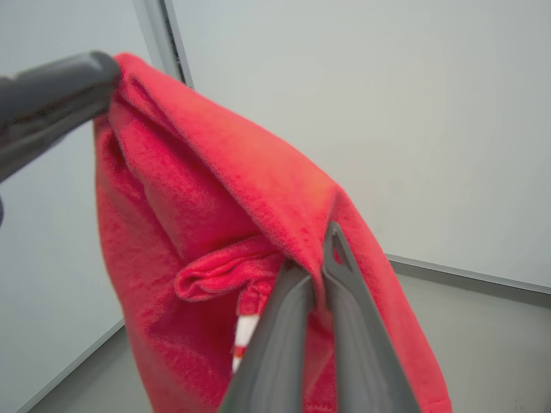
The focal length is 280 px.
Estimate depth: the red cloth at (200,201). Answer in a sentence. From the viewpoint of this photo, the red cloth at (200,201) is 9.7 centimetres away.
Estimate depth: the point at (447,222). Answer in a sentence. From the viewpoint of this photo, the point at (447,222) is 58.6 centimetres away.
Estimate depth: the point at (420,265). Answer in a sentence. From the viewpoint of this photo, the point at (420,265) is 67.2 centimetres away.
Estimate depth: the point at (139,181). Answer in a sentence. From the viewpoint of this photo, the point at (139,181) is 10.3 centimetres away.
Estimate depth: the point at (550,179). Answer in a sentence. From the viewpoint of this photo, the point at (550,179) is 44.6 centimetres away.
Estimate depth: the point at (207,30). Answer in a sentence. From the viewpoint of this photo, the point at (207,30) is 65.3 centimetres away.
